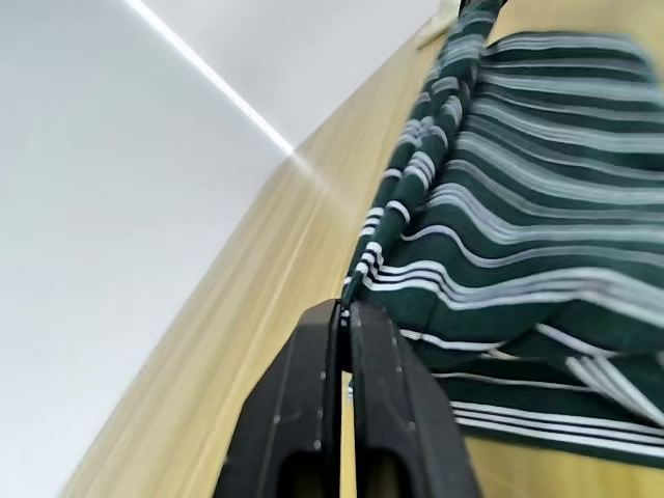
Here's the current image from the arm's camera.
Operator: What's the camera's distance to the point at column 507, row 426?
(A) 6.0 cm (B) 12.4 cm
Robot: (B) 12.4 cm
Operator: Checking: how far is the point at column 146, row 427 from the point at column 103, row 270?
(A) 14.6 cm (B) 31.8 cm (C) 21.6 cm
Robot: (B) 31.8 cm
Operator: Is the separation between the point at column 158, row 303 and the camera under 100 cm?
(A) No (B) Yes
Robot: (B) Yes
